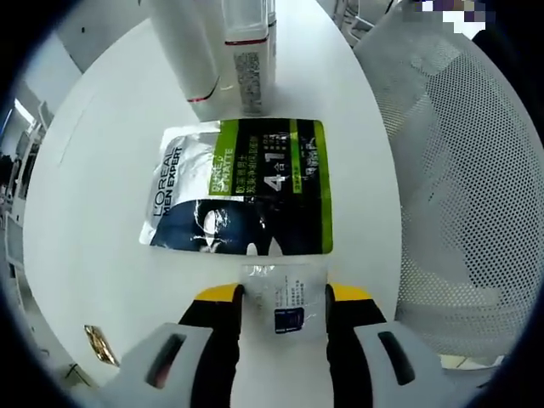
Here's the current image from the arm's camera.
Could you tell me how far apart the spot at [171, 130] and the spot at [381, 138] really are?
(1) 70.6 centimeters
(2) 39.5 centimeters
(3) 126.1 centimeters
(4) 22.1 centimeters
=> (4) 22.1 centimeters
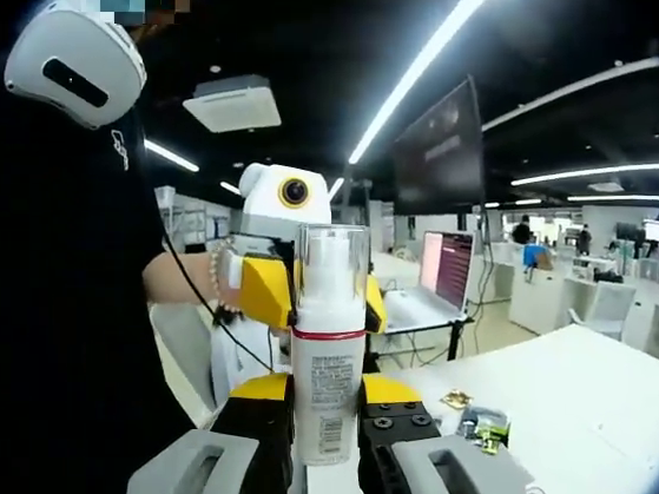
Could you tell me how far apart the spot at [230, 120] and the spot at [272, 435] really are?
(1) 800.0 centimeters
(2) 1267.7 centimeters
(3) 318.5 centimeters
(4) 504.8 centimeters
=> (3) 318.5 centimeters
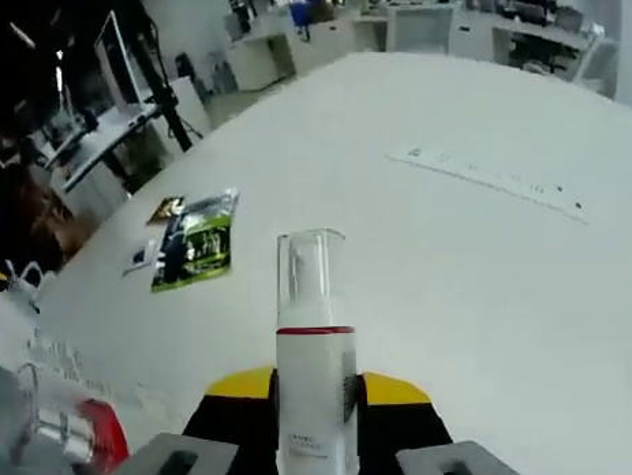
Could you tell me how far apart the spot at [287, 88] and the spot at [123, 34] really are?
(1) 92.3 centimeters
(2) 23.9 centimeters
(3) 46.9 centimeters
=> (3) 46.9 centimeters
